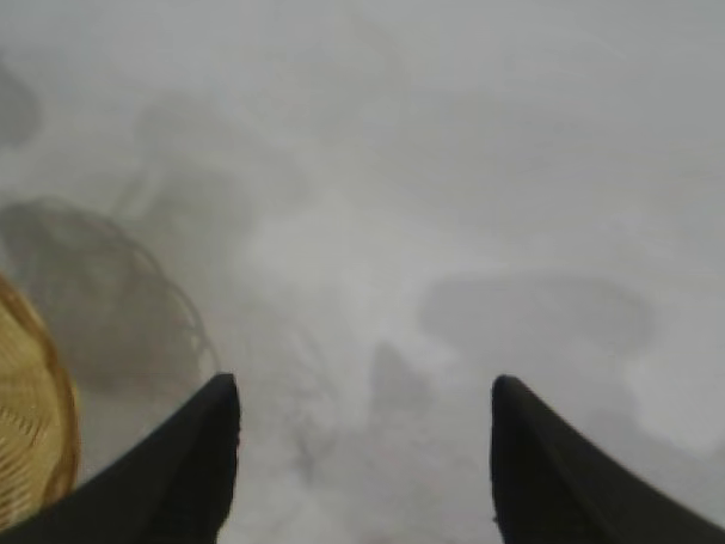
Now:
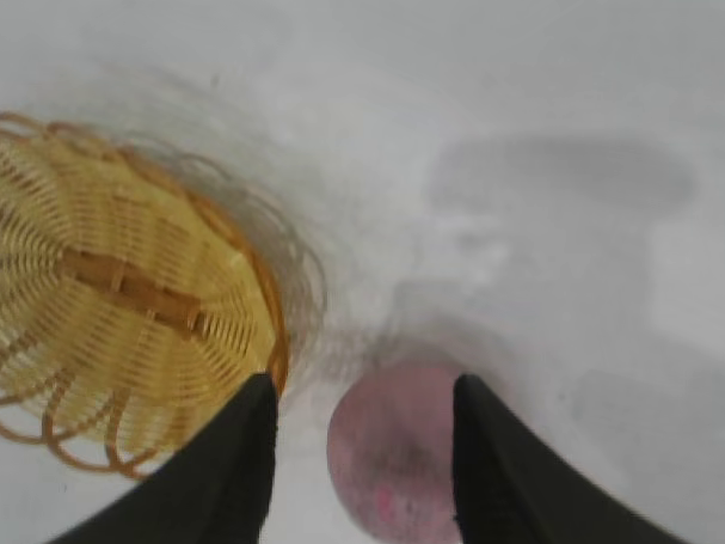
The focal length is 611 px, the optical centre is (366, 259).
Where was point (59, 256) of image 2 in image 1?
out of view
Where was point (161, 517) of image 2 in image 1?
on the gripper
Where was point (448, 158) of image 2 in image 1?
[386, 366]
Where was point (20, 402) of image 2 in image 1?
out of view
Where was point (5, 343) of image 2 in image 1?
out of view
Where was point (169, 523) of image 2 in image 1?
on the gripper
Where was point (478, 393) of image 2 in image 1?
on the gripper
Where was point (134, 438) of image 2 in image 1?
out of view
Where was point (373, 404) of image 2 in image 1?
out of view
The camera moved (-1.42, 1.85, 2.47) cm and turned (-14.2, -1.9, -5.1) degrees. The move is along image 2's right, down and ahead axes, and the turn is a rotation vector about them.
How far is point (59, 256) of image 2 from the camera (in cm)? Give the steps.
Same point in image 1: out of view, so can't triangulate
Depth ≈ 25.8 cm
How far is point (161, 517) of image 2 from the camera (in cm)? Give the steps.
Same point in image 1: it moves with the camera, so can't triangulate
Depth ≈ 7.3 cm
